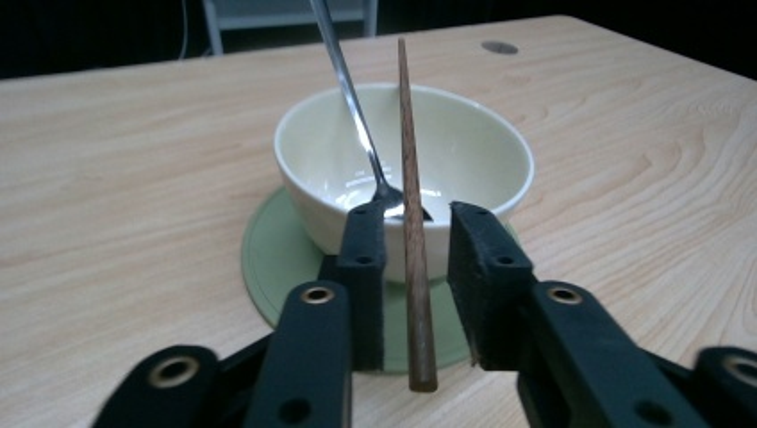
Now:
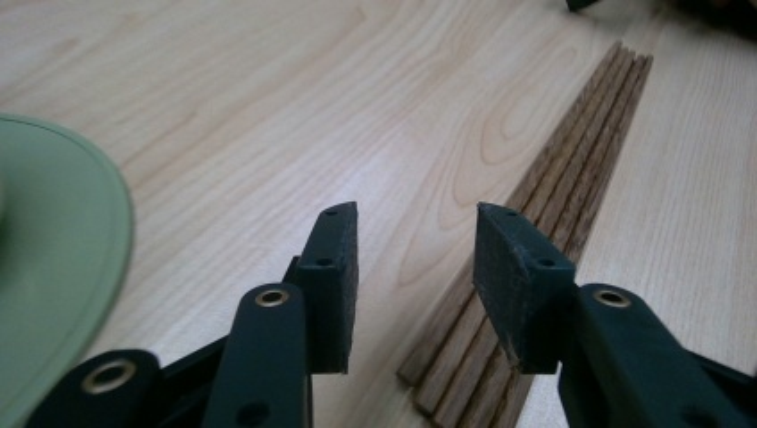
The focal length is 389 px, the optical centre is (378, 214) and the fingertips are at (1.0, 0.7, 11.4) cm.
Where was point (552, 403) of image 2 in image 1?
out of view
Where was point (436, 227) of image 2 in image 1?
[743, 329]
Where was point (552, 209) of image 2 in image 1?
out of view
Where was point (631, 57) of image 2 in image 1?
out of view
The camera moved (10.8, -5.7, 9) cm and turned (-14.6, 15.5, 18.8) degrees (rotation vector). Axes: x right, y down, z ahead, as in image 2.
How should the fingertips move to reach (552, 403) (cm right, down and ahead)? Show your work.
In image 1: out of view, so can't triangulate
Depth by eye ≈ 12.2 cm
Right of the camera = (x − centre x) × depth / focal length = (552 − 378) × 12.2 / 389 = 5.5 cm
Down from the camera = (y − centre y) × depth / focal length = (403 − 214) × 12.2 / 389 = 5.9 cm
Offset = (right, down, depth) − fingertips = (5.5, 5.9, 12.2) − (1.0, 0.7, 11.4) = (4.5, 5.2, 0.8) cm
Would the fingertips close on that exact spot? no
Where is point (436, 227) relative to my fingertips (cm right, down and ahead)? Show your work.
In image 1: (743, 329)
Lens distortion: small
Without the rotation = (743, 329) rotated by (14.6, -15.5, -18.8) degrees = (581, 132)
Disparity in x = 581 − 436 = 145 px
Pixels from centre = 581 − 378 = 203 px
Depth = (focal length × move right − pixels from centre × move ahead) / disparity = (389 × 10.8 − 203 × 9) / 145 = (4201.2 − 1827) / 145 = 2374.2 / 145 = 16.4 cm
Right of the camera = (x − centre x) × depth / focal length = (436 − 378) × 16.4 / 389 = 2.4 cm
Down from the camera = (y − centre y) × depth / focal length = (227 − 214) × 16.4 / 389 = 0.5 cm
Offset = (right, down, depth) − fingertips = (2.4, 0.5, 16.4) − (1.0, 0.7, 11.4) = (1.4, -0.2, 5.0) cm
Would the fingertips close on that exact spot? no
